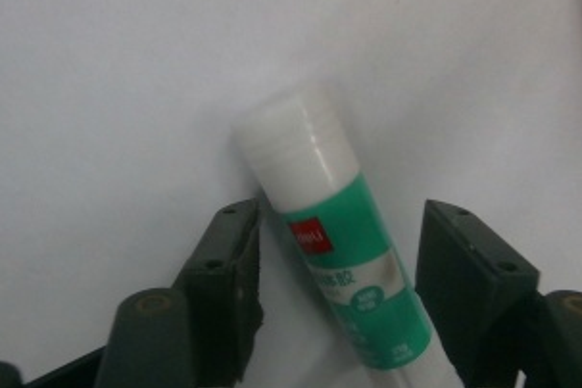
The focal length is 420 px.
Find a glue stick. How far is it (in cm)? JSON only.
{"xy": [298, 152], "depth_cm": 9.8}
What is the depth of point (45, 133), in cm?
10.5
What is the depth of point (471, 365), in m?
0.08
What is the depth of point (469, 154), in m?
0.14
